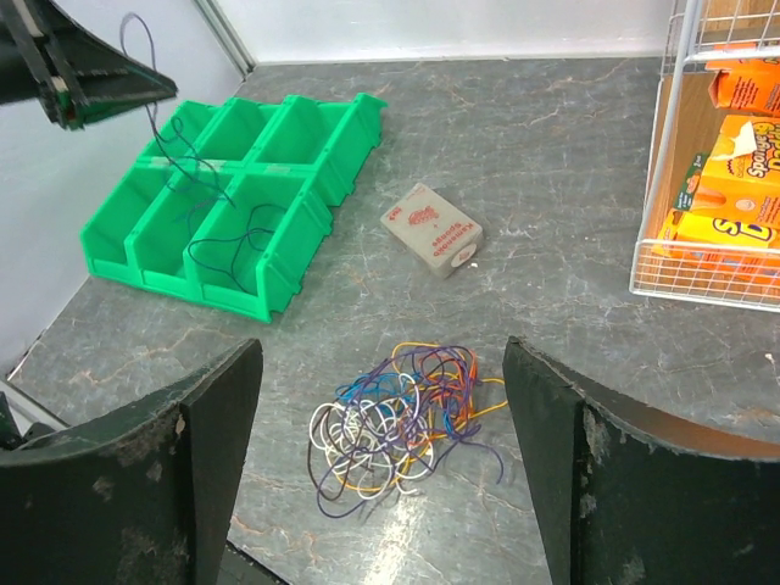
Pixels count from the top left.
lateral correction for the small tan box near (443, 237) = right
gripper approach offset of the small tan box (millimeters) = 293
